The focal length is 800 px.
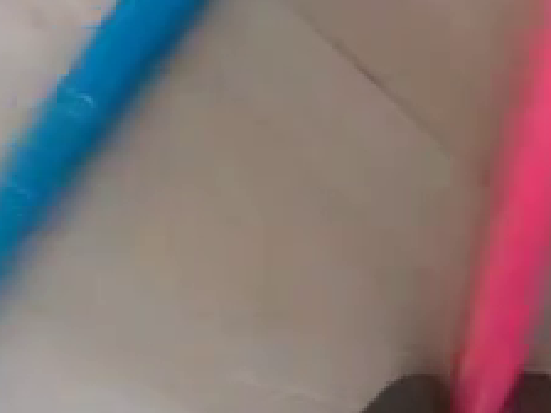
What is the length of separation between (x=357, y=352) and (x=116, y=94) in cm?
3.4

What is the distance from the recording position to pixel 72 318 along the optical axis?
0.083 meters

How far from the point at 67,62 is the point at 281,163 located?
0.021 metres

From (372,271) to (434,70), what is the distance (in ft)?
0.067

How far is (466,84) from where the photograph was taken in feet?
0.245

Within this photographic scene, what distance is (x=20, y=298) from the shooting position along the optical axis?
8.3 centimetres

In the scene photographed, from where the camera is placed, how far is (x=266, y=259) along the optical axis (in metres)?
0.080

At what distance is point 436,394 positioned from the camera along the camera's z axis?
0.089 m

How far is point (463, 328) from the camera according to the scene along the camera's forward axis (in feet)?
0.272

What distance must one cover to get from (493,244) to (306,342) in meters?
0.022

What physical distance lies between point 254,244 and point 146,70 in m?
0.019

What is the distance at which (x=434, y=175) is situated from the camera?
0.253 ft

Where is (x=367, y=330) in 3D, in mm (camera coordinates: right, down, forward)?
(10, 13, 82)

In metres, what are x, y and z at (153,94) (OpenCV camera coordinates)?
(-0.011, -0.010, 0.077)

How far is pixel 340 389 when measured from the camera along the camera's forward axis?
8.5 cm

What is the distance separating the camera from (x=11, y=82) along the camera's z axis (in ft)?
0.255

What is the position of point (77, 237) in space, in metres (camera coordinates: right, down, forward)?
(-0.018, 0.003, 0.080)
